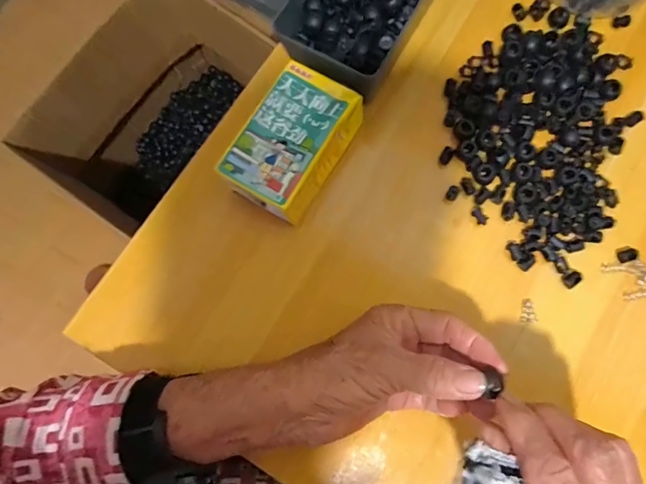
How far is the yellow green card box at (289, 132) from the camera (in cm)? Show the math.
Endpoints: (331, 80), (252, 202)
Real size ≈ 11.3 cm
Apparent size = √((331 - 252)² + (202 - 80)²) = 145 px
Focal length ≈ 420 px
Depth = focal length · real size / apparent size = 420 · 11.3 / 145 = 32.7 cm
